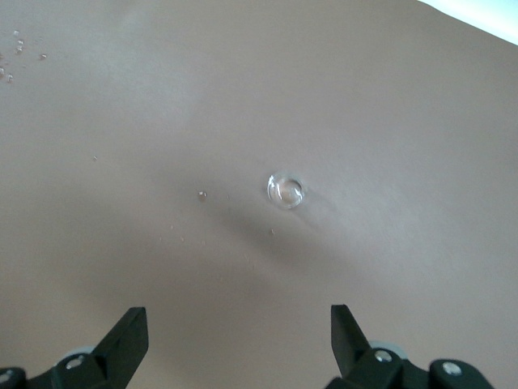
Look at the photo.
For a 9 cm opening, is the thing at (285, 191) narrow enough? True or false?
true
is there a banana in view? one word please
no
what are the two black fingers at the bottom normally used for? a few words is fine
gripping and picking things up
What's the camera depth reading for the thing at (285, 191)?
48.7 cm
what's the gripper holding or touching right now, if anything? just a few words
nothing
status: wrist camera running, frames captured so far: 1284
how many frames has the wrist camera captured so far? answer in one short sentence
the wrist camera has captured 1284 frames so far.
